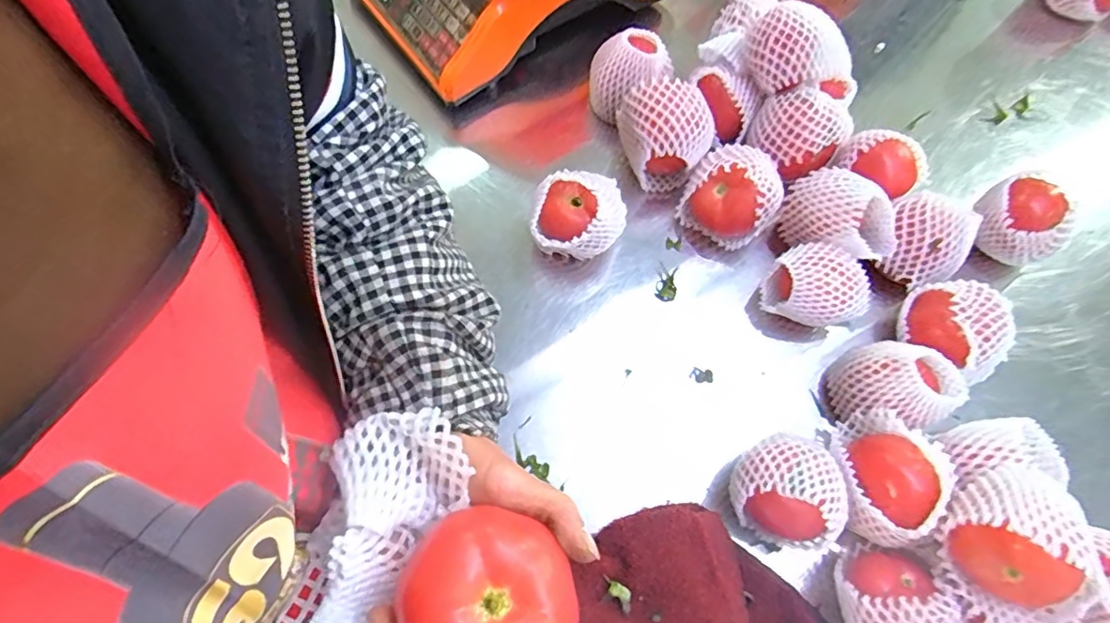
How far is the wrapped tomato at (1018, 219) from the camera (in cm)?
51.9
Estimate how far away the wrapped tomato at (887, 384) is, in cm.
44.9
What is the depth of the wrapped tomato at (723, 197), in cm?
52.4
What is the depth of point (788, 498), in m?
0.384
